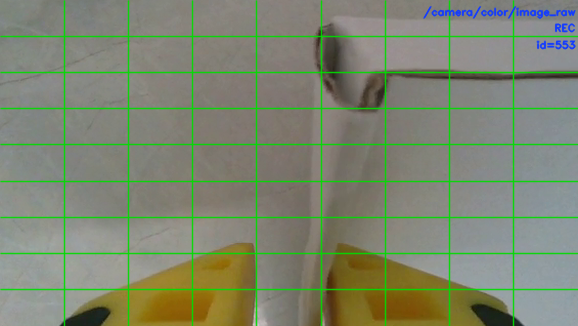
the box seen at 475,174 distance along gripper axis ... 3.9cm
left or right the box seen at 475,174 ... Right
